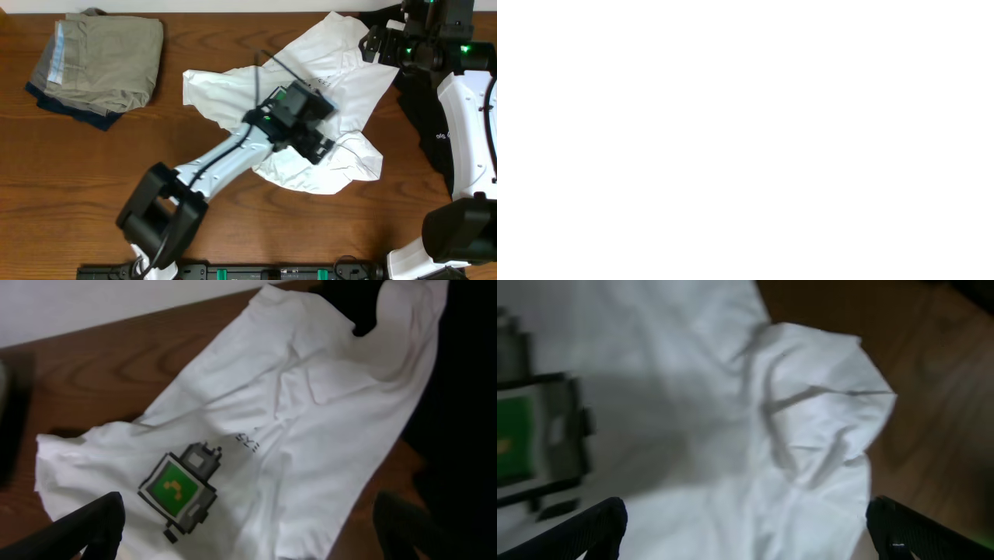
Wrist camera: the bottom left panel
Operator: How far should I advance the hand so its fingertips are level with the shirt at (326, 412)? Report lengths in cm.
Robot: About 23.1 centimetres
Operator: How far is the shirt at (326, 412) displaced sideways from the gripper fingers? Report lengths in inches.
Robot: Right by 4.1 inches
